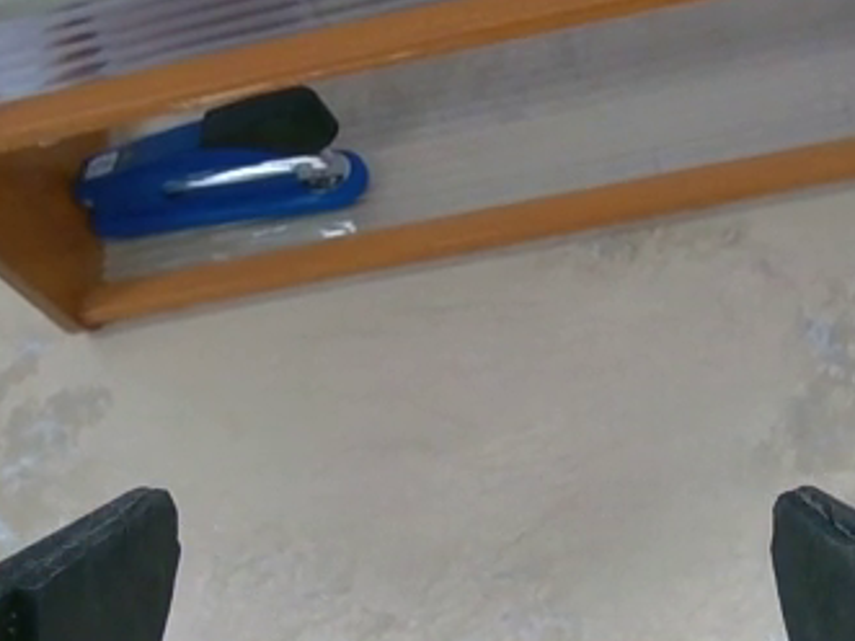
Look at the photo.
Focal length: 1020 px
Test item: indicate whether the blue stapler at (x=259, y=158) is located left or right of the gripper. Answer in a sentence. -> To bring the tool in line with the blue stapler at (x=259, y=158), nudge it left.
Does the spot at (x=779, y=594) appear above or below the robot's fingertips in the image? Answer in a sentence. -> The spot at (x=779, y=594) appears below the robot's fingertips in the image.
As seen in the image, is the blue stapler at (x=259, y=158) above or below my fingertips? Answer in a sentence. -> The blue stapler at (x=259, y=158) appears above the fingertips in the image.
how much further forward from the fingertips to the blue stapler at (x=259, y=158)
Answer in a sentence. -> Only counting the approach direction, the blue stapler at (x=259, y=158) is forward of the fingertip plane by 330 millimetres.
